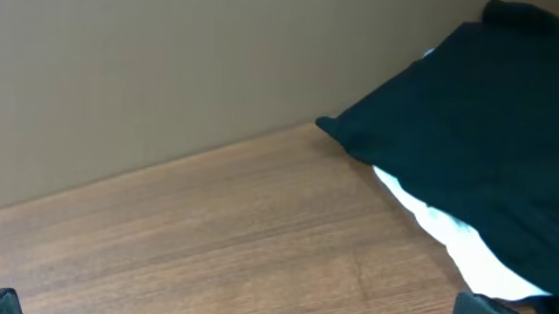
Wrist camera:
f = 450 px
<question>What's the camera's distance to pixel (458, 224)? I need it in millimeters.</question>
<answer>357 mm</answer>
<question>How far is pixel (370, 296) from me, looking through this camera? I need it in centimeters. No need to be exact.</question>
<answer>33 cm</answer>
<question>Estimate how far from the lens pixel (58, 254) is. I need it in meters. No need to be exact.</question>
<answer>0.49 m</answer>
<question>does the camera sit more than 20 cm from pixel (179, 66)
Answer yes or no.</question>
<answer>yes</answer>
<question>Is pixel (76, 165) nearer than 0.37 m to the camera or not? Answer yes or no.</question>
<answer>no</answer>
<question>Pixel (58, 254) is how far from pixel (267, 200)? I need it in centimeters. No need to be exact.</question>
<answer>24 cm</answer>
